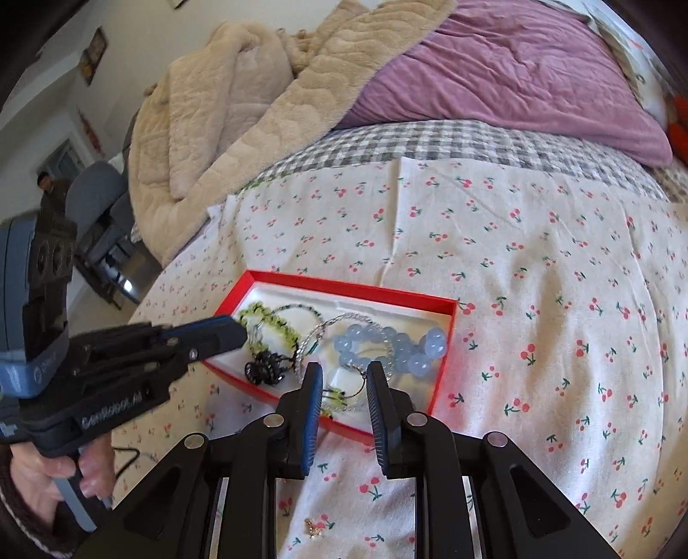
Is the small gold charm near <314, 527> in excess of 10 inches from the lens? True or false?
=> false
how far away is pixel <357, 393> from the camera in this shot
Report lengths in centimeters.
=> 15.7 centimeters
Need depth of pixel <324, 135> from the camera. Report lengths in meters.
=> 0.488 meters
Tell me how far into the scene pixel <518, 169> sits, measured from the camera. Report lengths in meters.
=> 0.235 meters
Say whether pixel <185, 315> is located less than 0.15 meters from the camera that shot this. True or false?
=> false
